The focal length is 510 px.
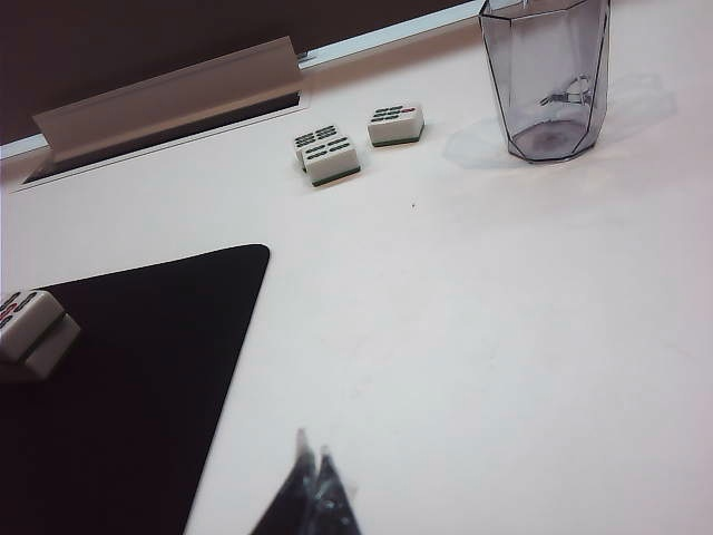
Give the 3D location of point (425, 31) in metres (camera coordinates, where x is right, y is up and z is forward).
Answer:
(0.083, 0.313, 0.681)

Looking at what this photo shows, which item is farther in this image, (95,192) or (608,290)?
(95,192)

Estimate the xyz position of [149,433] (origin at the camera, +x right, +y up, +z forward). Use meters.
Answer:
(-0.110, -0.086, 0.263)

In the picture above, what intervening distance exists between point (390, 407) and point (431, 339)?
44 mm

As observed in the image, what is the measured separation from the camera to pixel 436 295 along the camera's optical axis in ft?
0.94

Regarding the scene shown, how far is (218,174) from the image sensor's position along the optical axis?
1.654 feet

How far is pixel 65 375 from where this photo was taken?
0.32 meters

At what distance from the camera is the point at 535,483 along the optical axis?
0.19 meters

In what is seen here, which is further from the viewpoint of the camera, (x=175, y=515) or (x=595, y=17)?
(x=595, y=17)

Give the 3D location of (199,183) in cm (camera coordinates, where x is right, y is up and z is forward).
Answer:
(-16.0, 8.1, 50.0)

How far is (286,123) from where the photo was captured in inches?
22.18

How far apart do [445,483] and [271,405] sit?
98 mm

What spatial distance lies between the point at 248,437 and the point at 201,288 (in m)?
0.14

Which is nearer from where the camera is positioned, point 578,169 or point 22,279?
point 578,169

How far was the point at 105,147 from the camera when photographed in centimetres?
67.8

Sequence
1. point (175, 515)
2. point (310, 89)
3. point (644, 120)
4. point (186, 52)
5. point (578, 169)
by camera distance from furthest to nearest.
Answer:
point (186, 52) > point (310, 89) > point (644, 120) > point (578, 169) > point (175, 515)

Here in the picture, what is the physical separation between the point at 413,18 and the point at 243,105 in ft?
0.82

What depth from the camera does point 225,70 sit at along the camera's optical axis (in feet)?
2.16

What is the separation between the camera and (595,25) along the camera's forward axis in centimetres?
30.1

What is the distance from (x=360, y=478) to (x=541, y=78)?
0.26 meters

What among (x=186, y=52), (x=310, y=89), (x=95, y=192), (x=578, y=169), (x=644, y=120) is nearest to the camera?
(x=578, y=169)

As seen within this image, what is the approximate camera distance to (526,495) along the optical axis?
0.19 metres

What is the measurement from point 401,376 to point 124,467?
0.14 m
